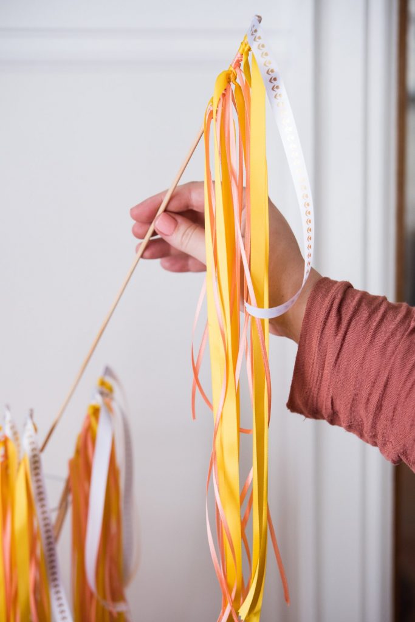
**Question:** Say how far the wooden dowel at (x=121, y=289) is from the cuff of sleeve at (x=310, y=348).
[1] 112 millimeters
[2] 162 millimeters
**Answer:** 2

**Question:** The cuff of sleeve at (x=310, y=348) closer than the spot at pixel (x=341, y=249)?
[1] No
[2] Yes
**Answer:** 2

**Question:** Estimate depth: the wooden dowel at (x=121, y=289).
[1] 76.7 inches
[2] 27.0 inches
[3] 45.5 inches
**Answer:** 2

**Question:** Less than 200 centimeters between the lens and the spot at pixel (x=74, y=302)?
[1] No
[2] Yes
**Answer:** 2

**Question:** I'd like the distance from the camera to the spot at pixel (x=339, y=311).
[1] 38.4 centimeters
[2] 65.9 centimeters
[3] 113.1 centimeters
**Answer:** 2

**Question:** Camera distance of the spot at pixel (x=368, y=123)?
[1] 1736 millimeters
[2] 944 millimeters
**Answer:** 2

